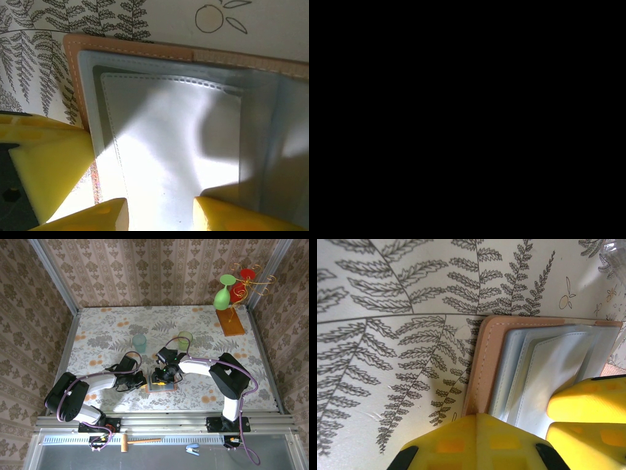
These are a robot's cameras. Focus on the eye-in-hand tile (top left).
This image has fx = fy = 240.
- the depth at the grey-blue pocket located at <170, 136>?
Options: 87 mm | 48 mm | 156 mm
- 87 mm
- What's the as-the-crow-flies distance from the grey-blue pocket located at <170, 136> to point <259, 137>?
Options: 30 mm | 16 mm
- 30 mm
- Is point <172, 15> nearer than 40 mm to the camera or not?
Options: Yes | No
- No
